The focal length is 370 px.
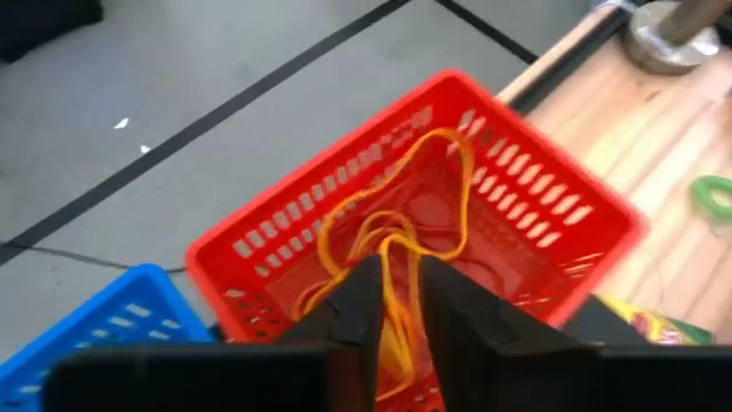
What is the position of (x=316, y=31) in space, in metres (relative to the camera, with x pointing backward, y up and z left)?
(-1.679, 0.809, 0.240)

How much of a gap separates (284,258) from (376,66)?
5.027 feet

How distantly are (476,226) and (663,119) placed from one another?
0.351 metres

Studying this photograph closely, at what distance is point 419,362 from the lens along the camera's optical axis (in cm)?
17.2

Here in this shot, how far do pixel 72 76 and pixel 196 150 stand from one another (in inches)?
29.34

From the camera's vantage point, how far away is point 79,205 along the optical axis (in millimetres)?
1322

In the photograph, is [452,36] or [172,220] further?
[452,36]

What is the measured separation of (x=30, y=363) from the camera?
129 mm

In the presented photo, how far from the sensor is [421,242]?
200 mm

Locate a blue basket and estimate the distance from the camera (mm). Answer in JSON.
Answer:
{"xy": [103, 332], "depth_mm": 141}

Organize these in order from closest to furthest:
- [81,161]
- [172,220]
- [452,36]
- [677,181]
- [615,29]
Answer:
[677,181]
[615,29]
[172,220]
[81,161]
[452,36]

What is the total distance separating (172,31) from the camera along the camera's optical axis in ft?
5.596

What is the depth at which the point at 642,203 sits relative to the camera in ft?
1.190

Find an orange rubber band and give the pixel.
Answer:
[466, 174]

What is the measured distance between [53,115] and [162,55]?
0.500 m

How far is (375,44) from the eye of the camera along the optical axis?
163.5 cm

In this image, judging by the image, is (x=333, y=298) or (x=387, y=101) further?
(x=387, y=101)

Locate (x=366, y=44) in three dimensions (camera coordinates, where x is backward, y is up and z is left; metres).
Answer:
(-1.637, 0.732, 0.011)

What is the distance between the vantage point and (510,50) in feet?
5.258
